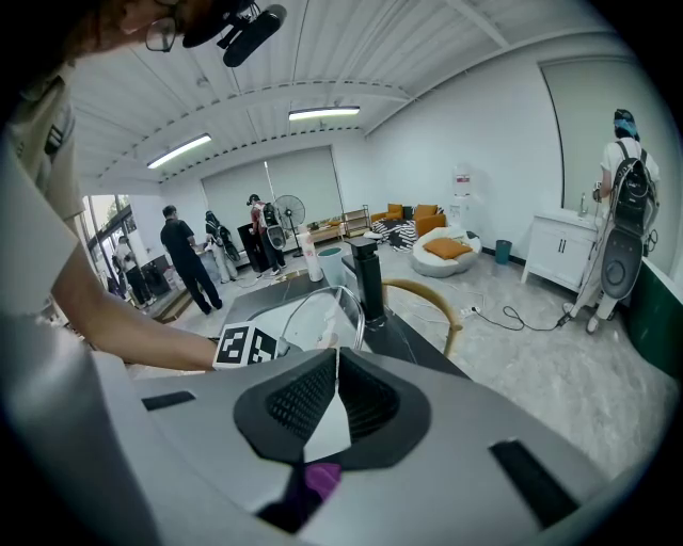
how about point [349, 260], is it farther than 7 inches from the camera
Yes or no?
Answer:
yes
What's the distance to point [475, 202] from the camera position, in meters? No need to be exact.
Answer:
about 1.86 meters
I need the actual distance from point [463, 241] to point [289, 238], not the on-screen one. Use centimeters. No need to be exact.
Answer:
about 354 centimeters
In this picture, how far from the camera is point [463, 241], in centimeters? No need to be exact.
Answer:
about 177 centimeters
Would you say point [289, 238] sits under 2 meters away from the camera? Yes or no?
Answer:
no
